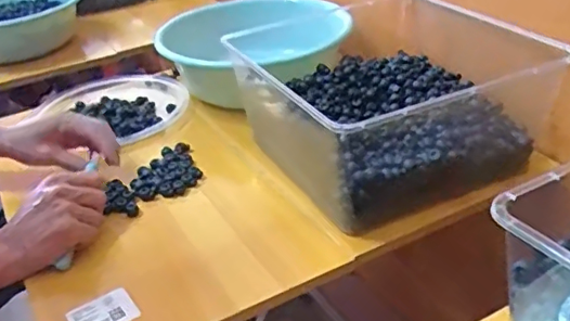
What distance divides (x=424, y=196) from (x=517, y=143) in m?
0.130

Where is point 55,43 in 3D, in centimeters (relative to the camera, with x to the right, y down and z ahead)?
(-49.1, -24.9, 128.3)

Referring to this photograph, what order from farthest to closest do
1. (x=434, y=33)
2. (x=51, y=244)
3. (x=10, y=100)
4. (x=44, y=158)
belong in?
(x=10, y=100) > (x=434, y=33) > (x=44, y=158) > (x=51, y=244)

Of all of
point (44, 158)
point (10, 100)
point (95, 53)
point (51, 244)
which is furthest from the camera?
point (10, 100)

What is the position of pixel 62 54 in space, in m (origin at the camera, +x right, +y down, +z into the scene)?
(-0.467, -0.222, 1.257)

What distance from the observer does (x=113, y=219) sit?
27.17 inches

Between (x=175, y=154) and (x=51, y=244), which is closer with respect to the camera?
(x=51, y=244)

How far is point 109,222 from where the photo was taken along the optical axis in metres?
0.687

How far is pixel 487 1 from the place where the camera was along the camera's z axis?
0.774 metres

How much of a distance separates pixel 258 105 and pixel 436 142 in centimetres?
27.6

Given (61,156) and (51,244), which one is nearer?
(51,244)

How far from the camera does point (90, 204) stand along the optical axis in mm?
637

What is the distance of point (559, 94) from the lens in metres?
0.688

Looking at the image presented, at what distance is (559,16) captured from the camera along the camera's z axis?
2.216 ft

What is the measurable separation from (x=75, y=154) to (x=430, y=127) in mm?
447

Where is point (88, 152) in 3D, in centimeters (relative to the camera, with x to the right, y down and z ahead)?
(-25.8, -1.1, 78.6)

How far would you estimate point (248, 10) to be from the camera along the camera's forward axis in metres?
1.005

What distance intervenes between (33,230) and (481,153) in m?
0.483

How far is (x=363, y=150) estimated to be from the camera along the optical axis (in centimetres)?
66.1

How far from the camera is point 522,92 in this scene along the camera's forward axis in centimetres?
71.9

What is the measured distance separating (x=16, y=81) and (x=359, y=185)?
82.8cm

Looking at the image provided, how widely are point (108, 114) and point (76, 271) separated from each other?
30.8 cm

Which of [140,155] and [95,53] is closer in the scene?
[140,155]
